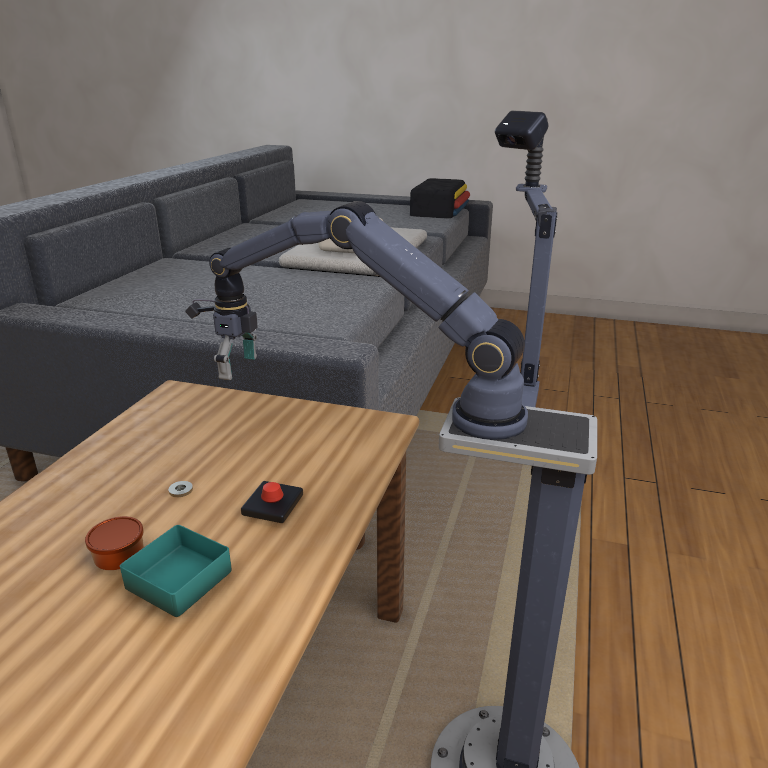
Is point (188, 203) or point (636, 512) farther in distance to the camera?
point (188, 203)

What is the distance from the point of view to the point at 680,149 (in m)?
3.890

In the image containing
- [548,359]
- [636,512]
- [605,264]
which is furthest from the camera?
[605,264]

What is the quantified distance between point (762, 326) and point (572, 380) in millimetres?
1582

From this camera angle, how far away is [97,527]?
4.105 ft

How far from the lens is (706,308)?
4233mm

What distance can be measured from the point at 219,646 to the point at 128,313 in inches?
62.03

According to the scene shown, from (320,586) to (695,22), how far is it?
3.889 m

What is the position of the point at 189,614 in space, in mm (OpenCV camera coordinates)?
(-339, 401, 1119)

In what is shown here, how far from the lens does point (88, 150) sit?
5066mm

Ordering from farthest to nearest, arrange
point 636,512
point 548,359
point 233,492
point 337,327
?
point 548,359
point 636,512
point 337,327
point 233,492

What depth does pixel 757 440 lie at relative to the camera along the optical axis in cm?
299.1

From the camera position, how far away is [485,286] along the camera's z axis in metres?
4.603

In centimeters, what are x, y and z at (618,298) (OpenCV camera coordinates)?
(159.5, -58.1, 437.0)

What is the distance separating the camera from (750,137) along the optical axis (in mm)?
3761

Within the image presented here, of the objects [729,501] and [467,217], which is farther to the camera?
[467,217]

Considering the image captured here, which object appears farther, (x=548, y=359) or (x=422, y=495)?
(x=548, y=359)

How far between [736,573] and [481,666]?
101.6 cm

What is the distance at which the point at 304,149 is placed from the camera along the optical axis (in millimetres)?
4561

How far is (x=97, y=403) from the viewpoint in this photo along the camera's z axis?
224.3cm

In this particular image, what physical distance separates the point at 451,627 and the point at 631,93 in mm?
3363

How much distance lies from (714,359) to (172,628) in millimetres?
3629

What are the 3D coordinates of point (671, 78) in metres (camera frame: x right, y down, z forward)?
(1.678, -1.783, 3.750)
